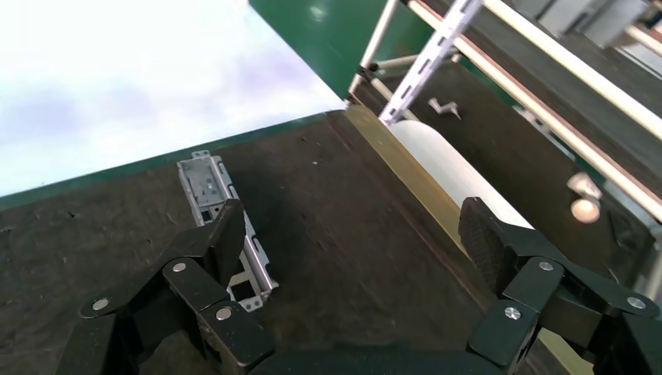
Q: How much further from the camera does the point at <615, 62> appear to be than the point at <314, 223>? Report lengths in m.
A: approx. 0.708 m
Q: Given 0.8 m, is the point at <605, 205> nearer the camera than that? Yes or no?
A: no
Q: Of the point at <611, 169> and the point at <255, 224>, which sits deeper in the scene?
A: the point at <611, 169>
Q: From the camera, how far is the point at <300, 105>? Report lengths in m.
A: approx. 0.584 m
Q: What distance is the point at <300, 241> from the camera at? Report lengths in m.
A: approx. 0.293 m
Q: Give me the direct distance from the point at <615, 62> to the point at <300, 241>. Report lengths in m.
A: approx. 1.220 m
Q: Estimate how far the point at <255, 224> lies from the point at <300, 105> in the physical scene. Report lengths in m.
A: approx. 0.343 m
